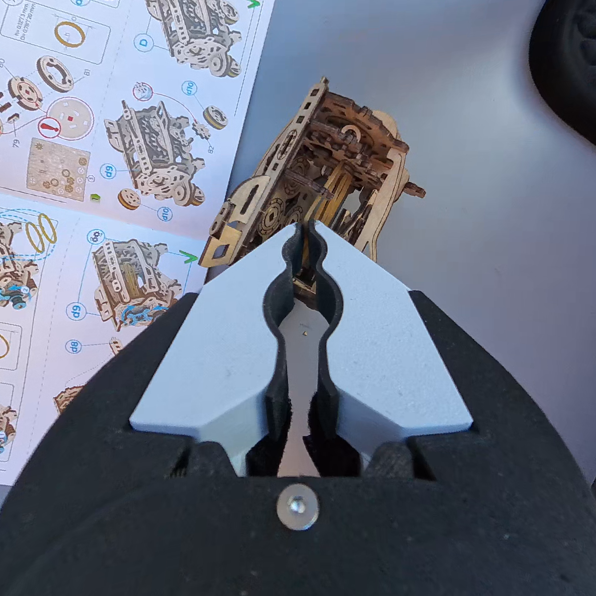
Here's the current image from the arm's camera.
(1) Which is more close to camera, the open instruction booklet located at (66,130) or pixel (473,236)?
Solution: open instruction booklet located at (66,130)
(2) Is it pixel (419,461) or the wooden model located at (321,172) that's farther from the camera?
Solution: wooden model located at (321,172)
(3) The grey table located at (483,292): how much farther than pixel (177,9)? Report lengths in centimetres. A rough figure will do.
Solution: 5
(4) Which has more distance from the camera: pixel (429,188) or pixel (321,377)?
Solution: pixel (429,188)
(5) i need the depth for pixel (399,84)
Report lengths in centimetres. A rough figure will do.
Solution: 20
